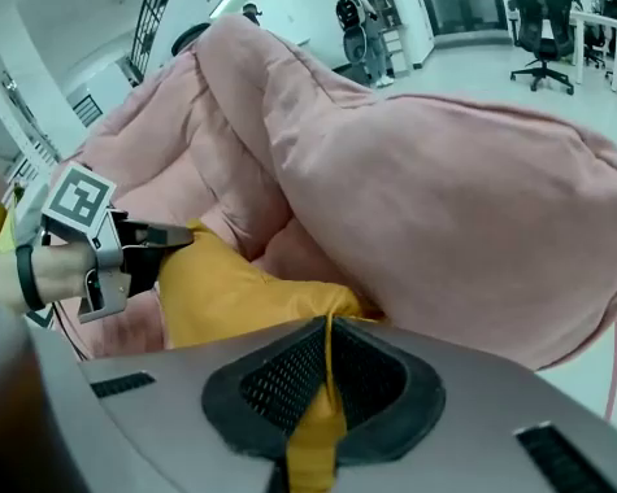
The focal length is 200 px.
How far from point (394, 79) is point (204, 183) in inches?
122.51

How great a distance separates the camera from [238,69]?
25.0cm

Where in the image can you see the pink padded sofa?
(435, 209)

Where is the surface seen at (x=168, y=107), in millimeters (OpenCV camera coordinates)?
(-317, -292, 322)

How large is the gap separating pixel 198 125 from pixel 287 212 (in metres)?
0.280

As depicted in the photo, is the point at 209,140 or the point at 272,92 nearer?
the point at 272,92

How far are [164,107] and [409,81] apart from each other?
2.861m

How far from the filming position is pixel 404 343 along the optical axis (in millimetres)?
76

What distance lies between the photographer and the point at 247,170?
36.2cm

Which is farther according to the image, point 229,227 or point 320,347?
point 229,227

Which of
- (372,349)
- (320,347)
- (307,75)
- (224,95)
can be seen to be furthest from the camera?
(224,95)

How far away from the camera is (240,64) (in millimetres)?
240

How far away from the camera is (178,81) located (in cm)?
31.0

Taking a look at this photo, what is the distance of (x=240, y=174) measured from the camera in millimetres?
365

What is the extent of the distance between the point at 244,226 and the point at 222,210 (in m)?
0.064

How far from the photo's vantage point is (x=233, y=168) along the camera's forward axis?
1.192 ft

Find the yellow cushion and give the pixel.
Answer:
[221,287]

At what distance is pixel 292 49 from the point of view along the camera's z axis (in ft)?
0.636

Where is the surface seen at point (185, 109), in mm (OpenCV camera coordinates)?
(-277, -287, 334)
